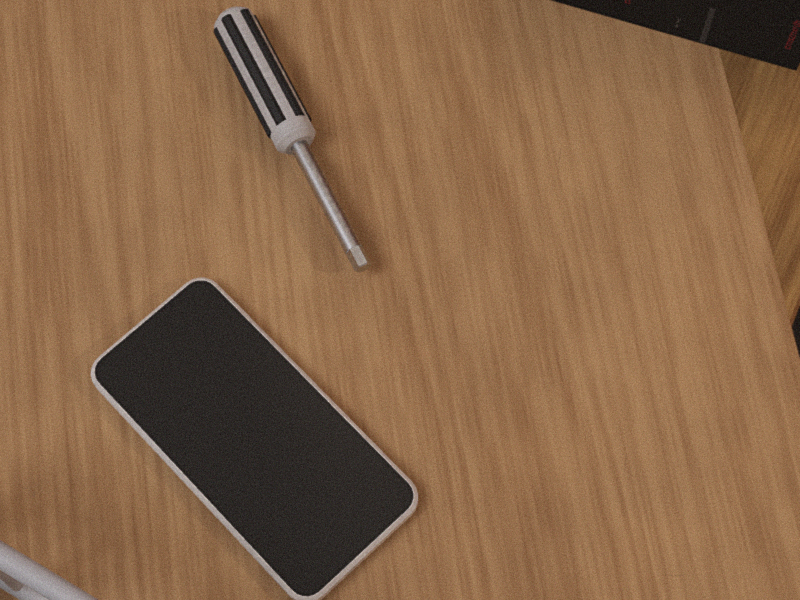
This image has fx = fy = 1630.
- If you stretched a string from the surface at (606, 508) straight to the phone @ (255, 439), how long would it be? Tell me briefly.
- Around 157 millimeters, point to point.
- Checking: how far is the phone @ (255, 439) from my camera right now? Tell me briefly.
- Somewhere near 716 millimeters.
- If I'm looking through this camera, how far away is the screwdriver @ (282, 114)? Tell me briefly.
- I'd estimate 762 millimeters.
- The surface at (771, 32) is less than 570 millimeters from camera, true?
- no
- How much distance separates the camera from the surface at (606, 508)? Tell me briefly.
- 712 millimeters from the camera.
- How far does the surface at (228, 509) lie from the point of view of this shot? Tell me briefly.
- Roughly 705 millimeters.
